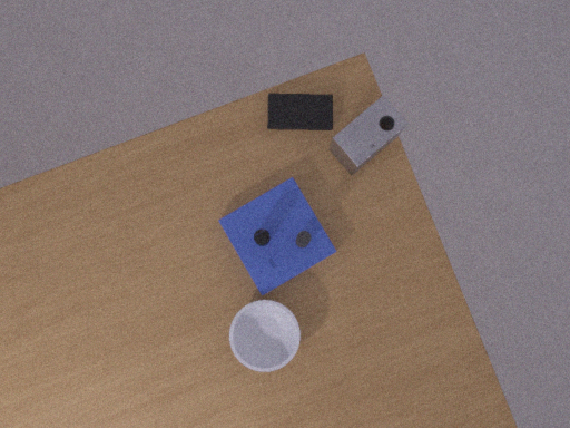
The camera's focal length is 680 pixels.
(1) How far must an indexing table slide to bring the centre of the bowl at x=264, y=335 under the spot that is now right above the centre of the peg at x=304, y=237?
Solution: 14 centimetres.
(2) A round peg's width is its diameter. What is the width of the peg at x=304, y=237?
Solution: 2 centimetres.
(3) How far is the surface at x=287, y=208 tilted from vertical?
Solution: 90 degrees.
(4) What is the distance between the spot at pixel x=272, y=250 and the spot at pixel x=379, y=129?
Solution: 21 centimetres.
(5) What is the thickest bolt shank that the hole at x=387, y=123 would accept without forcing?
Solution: 2 centimetres.
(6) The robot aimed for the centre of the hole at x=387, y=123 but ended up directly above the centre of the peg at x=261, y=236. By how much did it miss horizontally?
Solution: 22 centimetres.
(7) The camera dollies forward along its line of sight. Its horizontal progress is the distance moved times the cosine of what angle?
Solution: 84 degrees.
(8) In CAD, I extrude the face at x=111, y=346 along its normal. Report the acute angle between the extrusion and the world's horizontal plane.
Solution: 90 degrees.
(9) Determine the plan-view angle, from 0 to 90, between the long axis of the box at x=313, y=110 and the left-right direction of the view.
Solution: 1 degree.
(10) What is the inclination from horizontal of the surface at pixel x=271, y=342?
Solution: 1 degree.
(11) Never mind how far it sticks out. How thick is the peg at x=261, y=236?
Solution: 2 centimetres.
